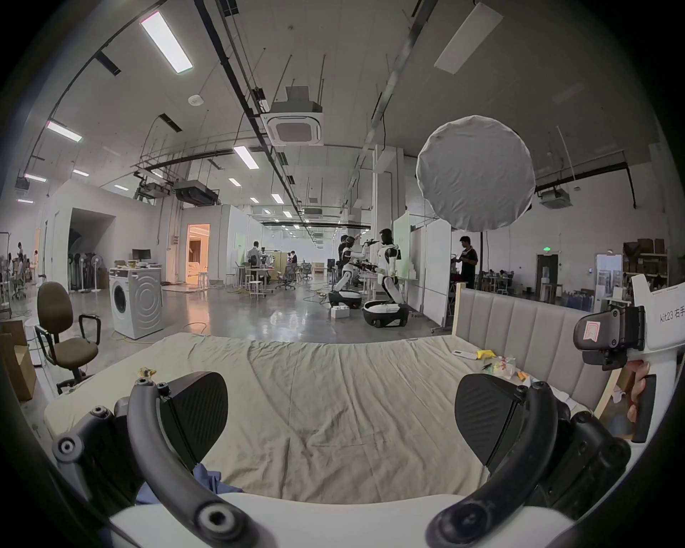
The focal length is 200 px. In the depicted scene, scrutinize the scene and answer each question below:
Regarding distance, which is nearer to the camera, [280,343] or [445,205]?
[280,343]

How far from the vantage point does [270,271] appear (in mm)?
6604

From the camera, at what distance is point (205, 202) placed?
608.9 centimetres

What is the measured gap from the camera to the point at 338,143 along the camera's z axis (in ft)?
19.938

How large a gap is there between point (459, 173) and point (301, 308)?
390.1 centimetres

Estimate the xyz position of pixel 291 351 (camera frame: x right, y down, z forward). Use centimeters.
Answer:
(-28.6, 42.4, 105.3)

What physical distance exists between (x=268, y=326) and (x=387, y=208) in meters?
5.248

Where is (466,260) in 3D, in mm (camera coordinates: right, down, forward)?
(2659, -298, 3860)

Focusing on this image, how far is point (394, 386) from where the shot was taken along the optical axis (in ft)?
2.413

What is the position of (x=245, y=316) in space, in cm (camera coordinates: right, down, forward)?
(-177.4, 76.3, 339.1)

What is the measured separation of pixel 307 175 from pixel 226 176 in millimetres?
3452

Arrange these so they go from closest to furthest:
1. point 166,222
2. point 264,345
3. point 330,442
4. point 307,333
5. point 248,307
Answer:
point 330,442 < point 264,345 < point 307,333 < point 248,307 < point 166,222

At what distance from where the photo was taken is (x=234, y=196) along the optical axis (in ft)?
23.694

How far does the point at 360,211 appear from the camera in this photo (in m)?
8.073

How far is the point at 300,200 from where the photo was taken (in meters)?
8.530

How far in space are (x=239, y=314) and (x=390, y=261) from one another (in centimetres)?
286.1

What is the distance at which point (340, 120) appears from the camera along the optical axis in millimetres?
4867

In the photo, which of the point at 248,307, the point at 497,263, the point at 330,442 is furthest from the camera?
the point at 497,263

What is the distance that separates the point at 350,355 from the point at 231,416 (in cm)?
69.1

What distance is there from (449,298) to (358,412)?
2.831 metres

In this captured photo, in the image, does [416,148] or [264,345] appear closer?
[264,345]

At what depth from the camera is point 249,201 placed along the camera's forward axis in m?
7.580

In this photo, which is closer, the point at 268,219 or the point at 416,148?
the point at 416,148
